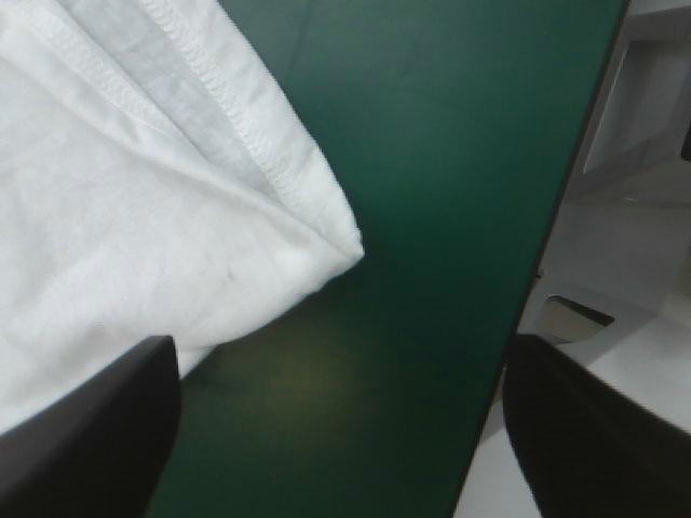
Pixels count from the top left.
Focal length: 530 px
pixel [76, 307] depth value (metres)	0.164
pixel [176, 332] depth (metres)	0.166
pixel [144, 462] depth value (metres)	0.101
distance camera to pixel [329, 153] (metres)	0.161
